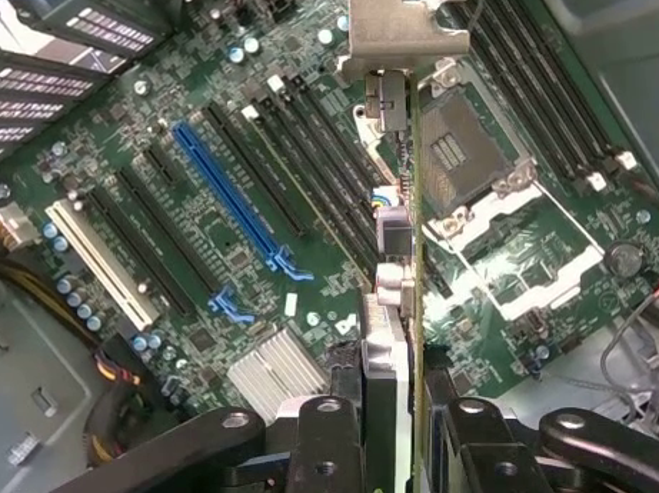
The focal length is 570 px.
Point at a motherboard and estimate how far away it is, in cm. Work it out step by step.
Pixel: (203, 200)
Opposite edges: (134, 351), (558, 28)
Size in the image = sqrt((558 - 134)^2 + (351 - 28)^2) = 533 px
True size ≈ 30.7 cm
Distance from the camera = focal length * true size / size in the image = 570 * 30.7 / 533 = 32.8 cm
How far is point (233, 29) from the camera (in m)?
0.311
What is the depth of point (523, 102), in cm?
32.0
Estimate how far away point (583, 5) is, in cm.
28.8
